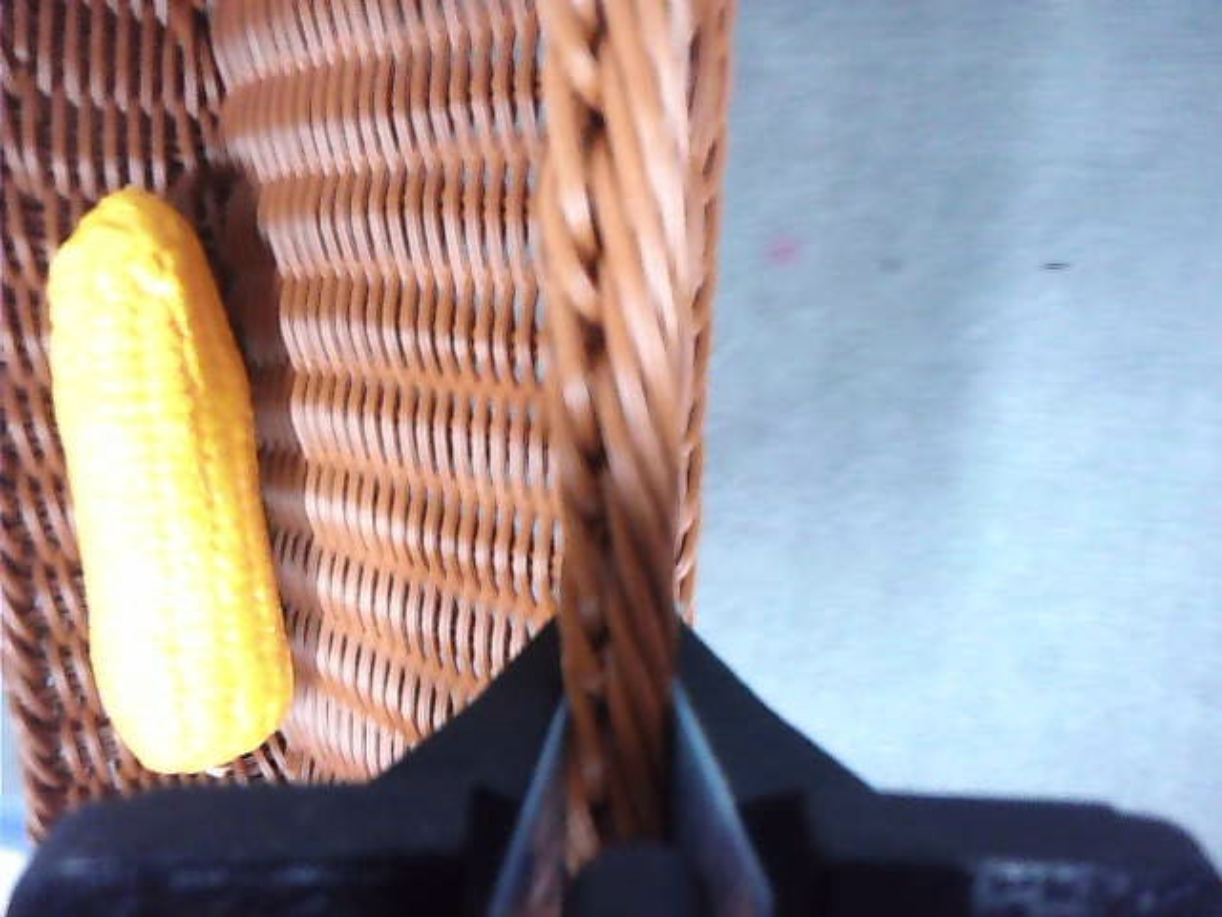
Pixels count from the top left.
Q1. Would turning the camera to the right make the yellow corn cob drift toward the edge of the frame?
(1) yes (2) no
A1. 1

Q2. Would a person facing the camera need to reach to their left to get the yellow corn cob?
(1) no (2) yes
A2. 1

